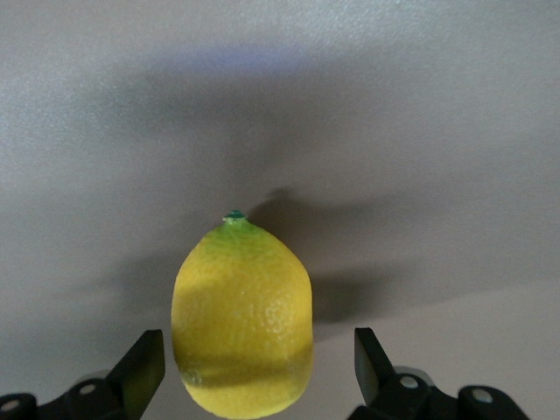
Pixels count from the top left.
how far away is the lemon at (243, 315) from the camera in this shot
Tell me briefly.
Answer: It's roughly 0.128 m from the lens.
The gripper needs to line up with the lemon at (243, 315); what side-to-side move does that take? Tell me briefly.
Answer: Best guess: 0.004 m to the left.
